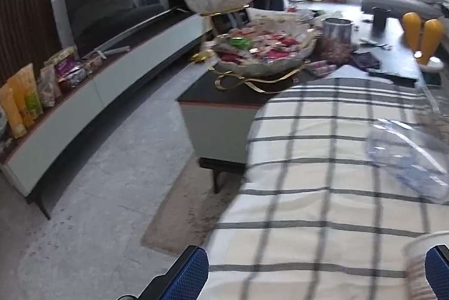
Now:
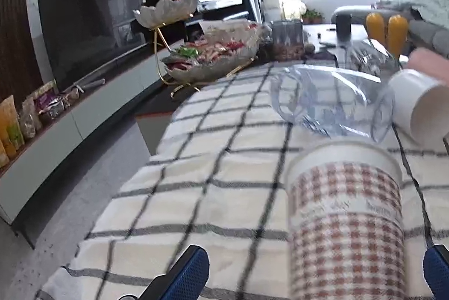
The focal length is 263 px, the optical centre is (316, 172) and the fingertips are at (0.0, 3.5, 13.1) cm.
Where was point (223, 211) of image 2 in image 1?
[342, 252]
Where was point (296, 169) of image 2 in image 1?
[420, 245]
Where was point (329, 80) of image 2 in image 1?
[416, 143]
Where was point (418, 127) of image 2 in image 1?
out of view
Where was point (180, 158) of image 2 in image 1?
[282, 192]
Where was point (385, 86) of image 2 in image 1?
out of view
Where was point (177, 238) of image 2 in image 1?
[308, 275]
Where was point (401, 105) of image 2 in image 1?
out of view
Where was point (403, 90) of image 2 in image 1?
out of view
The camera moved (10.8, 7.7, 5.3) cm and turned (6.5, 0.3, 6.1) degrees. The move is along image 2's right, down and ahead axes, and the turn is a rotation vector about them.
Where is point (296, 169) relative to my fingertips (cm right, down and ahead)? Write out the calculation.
Match in image 1: (420, 245)
Lens distortion: too large to triangulate
Estimated depth ~ 14.3 cm
Right of the camera = (x - centre x) * depth / focal length = (296 - 316) * 14.3 / 263 = -1.1 cm
Down from the camera = (y - centre y) * depth / focal length = (169 - 172) * 14.3 / 263 = -0.2 cm
From the fingertips = (right, down, depth) - fingertips = (-1.1, -0.2, 14.3) - (0.0, 3.5, 13.1) = (-1.1, -3.7, 1.2) cm
Would closing now pinch that exact spot? no
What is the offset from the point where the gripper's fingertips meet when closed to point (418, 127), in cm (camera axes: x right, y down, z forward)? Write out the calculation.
Match in image 1: out of view, so can't triangulate
Estimated depth ~ 24.2 cm
Right of the camera ~ 10.0 cm
Down from the camera ~ -4.4 cm
From the fingertips = (right, down, depth) - fingertips = (10.0, -4.4, 24.2) - (0.0, 3.5, 13.1) = (10.0, -7.9, 11.1) cm
Would closing now pinch that exact spot? no
